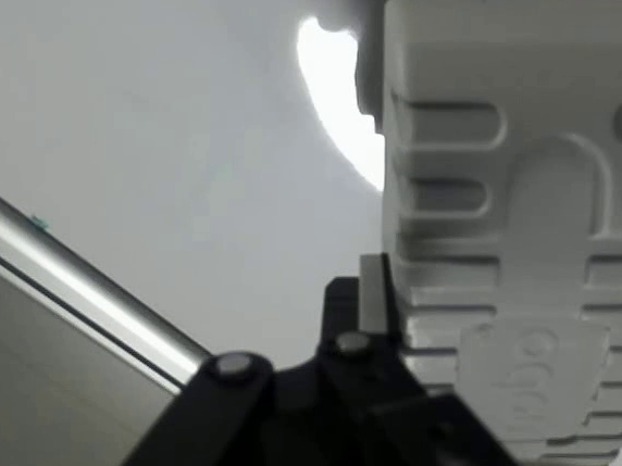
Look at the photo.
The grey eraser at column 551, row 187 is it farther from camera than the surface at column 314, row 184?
no

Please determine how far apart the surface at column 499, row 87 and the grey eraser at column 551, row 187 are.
2.1 centimetres

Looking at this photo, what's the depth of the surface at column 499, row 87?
12.3 centimetres

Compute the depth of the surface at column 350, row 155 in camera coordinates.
20.7 centimetres

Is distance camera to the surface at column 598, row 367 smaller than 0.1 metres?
no

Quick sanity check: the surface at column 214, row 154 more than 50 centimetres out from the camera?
no

